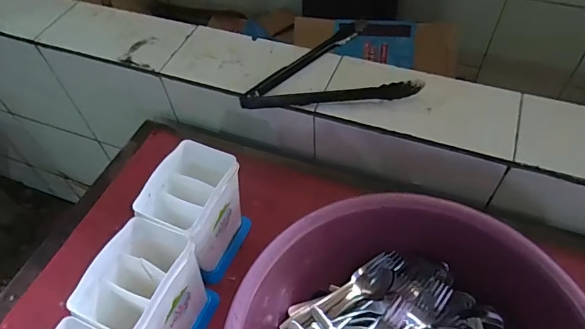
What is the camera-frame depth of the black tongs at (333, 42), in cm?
73.4
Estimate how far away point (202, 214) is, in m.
0.54
